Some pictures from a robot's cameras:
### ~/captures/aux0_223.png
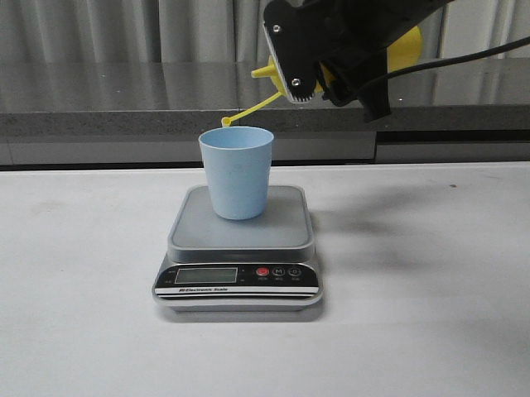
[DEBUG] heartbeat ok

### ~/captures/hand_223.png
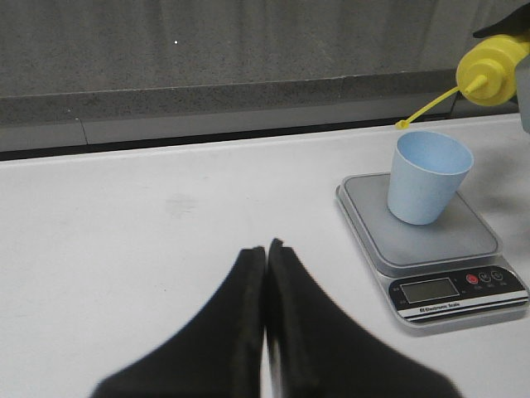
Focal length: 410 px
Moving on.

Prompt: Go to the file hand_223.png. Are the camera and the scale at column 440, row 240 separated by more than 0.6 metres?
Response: No.

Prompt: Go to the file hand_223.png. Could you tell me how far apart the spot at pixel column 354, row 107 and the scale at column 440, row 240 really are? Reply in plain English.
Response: From the spot at pixel column 354, row 107 to the scale at column 440, row 240 it is 0.288 metres.

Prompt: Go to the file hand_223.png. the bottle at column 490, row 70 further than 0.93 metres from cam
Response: No.

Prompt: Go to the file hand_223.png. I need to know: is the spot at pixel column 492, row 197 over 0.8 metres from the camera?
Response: No.

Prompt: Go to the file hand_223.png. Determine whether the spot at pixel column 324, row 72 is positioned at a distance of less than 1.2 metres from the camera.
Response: Yes.

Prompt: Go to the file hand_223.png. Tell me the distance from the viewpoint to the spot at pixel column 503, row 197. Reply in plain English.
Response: The depth of the spot at pixel column 503, row 197 is 0.548 metres.

